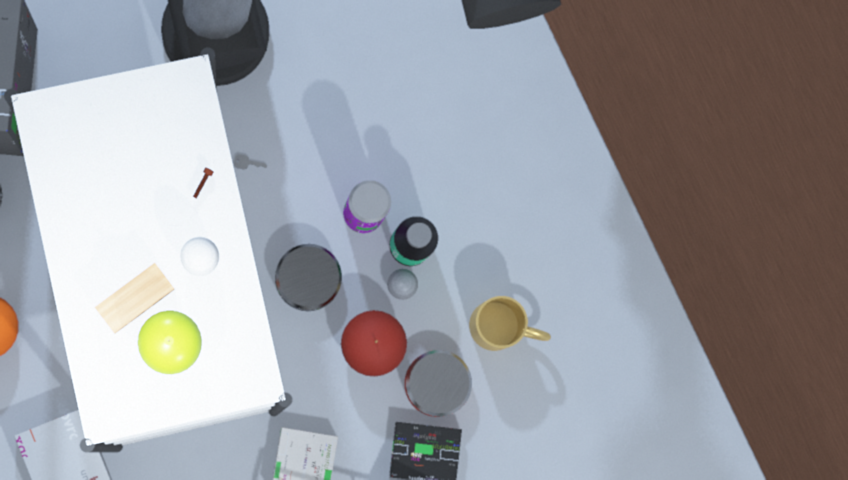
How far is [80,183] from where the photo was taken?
2.13m

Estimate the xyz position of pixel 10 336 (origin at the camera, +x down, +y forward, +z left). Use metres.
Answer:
(0.120, 2.601, 0.514)

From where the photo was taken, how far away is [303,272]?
2665 mm

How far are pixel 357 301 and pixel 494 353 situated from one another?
19.0 centimetres

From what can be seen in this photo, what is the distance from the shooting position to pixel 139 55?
8.889 feet

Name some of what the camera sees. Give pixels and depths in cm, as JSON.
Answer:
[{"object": "key", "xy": [246, 162], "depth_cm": 270.5}, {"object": "block", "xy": [134, 298], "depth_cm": 209.9}]

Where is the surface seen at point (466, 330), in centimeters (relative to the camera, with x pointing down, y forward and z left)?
(11.7, 271.2, -5.5)

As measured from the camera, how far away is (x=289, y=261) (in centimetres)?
266.5

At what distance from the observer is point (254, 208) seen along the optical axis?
270.3 centimetres

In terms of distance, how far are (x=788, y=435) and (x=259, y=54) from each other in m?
1.42

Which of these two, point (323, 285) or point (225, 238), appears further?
point (323, 285)

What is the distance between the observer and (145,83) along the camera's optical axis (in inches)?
84.40

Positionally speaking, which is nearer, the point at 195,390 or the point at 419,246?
the point at 195,390

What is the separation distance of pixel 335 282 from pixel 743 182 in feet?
3.94

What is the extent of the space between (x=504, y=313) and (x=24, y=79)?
679 mm

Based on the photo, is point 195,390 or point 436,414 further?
point 436,414

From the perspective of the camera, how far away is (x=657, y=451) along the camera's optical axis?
2.72 m

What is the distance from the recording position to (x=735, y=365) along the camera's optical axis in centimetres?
362.0
